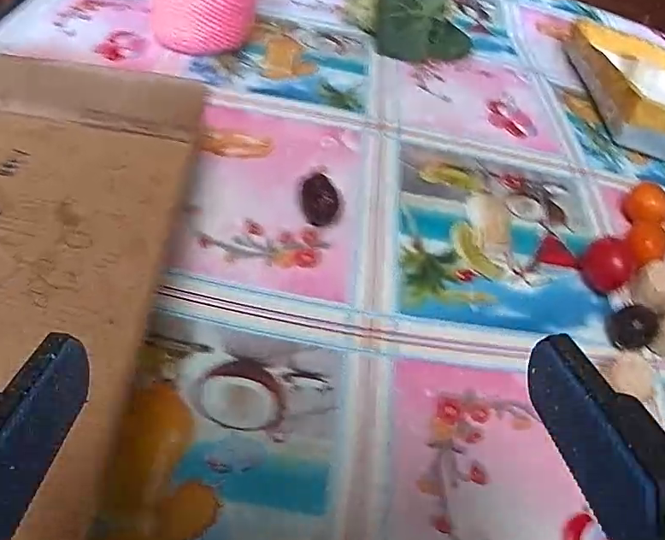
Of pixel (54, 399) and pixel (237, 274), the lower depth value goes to pixel (54, 399).
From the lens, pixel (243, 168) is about 27.6 centimeters away.
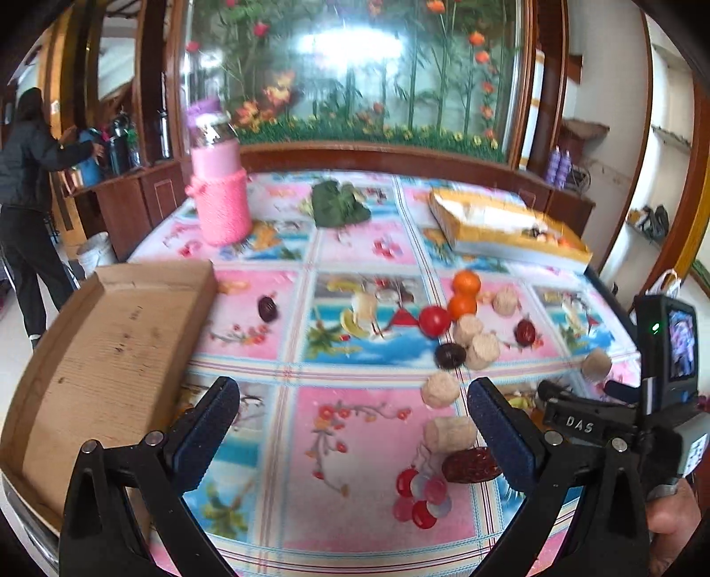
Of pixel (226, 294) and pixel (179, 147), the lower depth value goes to pixel (226, 294).
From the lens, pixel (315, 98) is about 105.8 centimeters away.
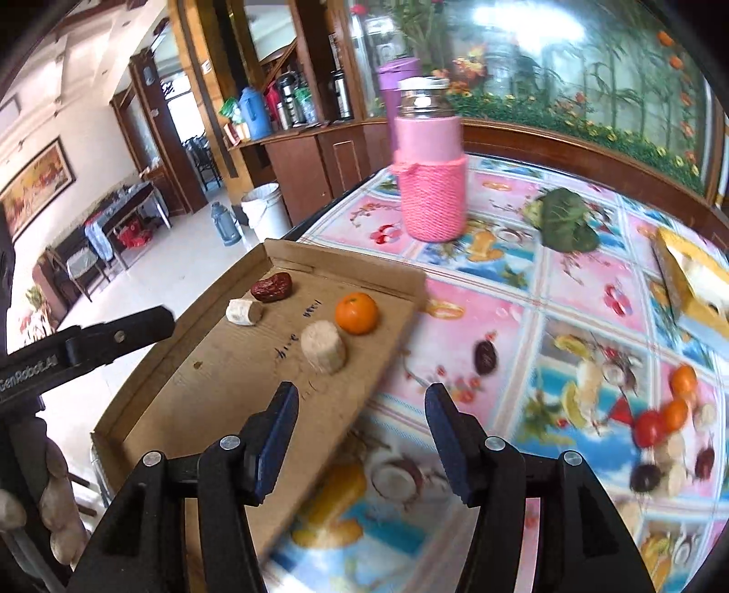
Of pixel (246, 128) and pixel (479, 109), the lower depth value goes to pixel (479, 109).
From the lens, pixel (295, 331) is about 25.2 centimeters away.
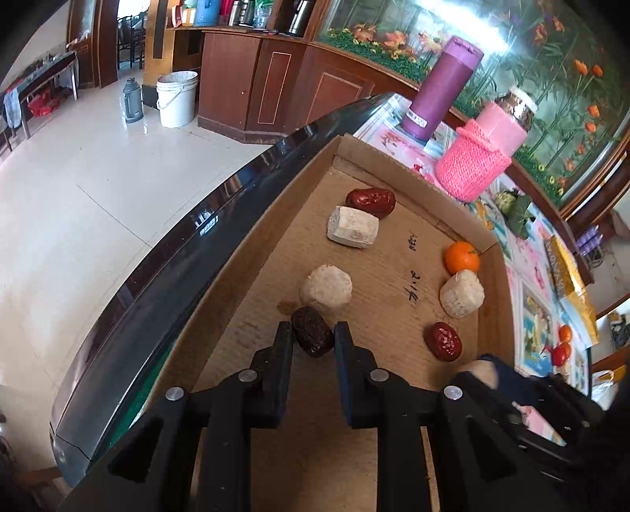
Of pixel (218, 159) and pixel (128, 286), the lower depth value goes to pixel (128, 286).
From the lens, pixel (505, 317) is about 16.2 centimeters away.
